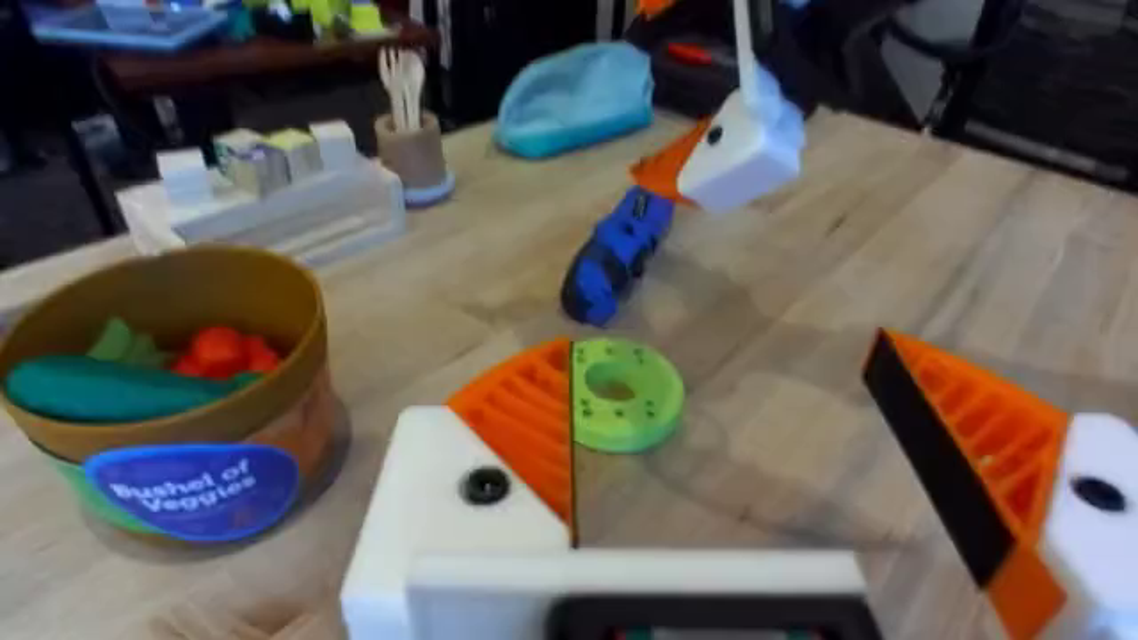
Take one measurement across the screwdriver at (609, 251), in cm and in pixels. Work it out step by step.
Real size ≈ 5.1 cm
Edge pixels: (588, 238), (642, 272)
Size in pixels = √((642 - 588)² + (272 - 238)²) = 64 px
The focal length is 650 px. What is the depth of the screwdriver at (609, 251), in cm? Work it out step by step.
Depth = focal length · real size / size in pixels = 650 · 5.1 / 64 = 51.8 cm
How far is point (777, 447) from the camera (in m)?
0.396
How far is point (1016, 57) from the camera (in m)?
1.507
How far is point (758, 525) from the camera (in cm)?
34.8
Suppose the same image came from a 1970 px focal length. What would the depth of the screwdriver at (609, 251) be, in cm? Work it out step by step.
Depth = focal length · real size / size in pixels = 1970 · 5.1 / 64 = 157.0 cm
